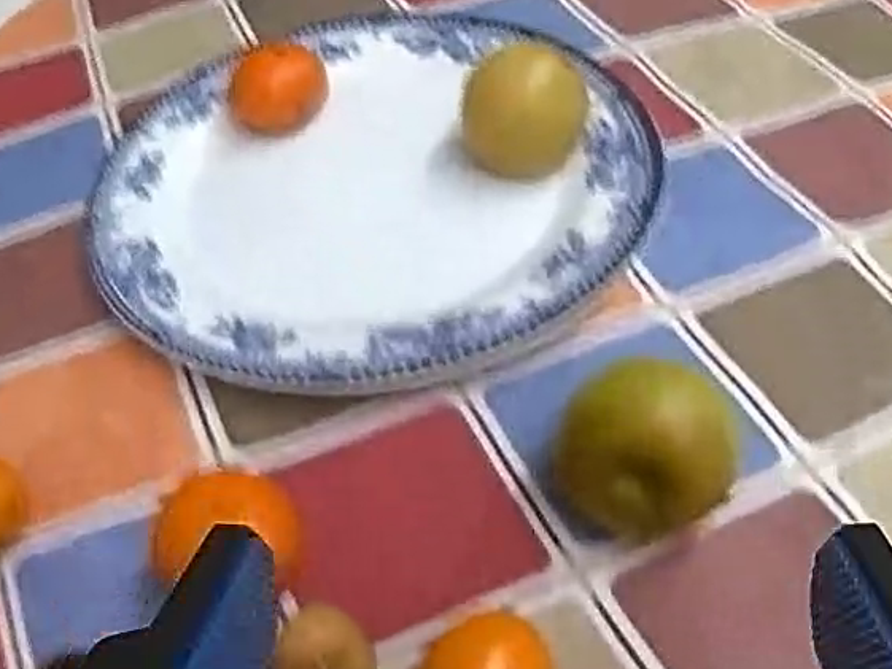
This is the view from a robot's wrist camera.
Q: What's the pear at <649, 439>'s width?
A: 47 mm
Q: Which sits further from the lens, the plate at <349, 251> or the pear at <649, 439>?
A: the plate
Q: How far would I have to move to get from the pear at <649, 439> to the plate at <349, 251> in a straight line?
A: 149 mm
